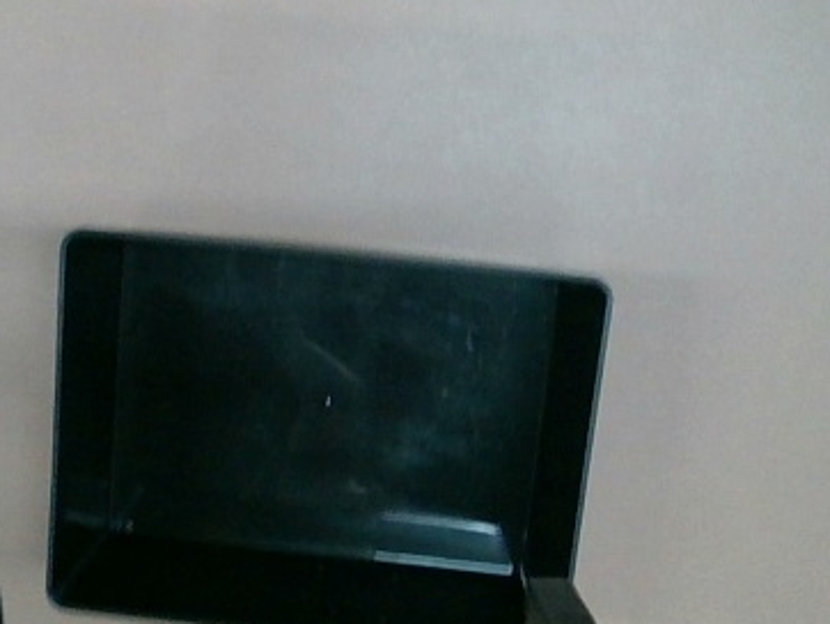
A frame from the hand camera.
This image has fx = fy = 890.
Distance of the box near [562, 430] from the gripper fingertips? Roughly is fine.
446 mm

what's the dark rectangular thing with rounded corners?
It looks like an open black bin or tray.

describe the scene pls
A dark, open rectangular container sits on a plain pale surface, seen from above. Its inside is scuffed, and there's a shiny, pale-edged shape in the lower right part of it. A dark piece, possibly part of the gripper, pokes in at the bottom edge.

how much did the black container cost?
Can't tell from the photo.

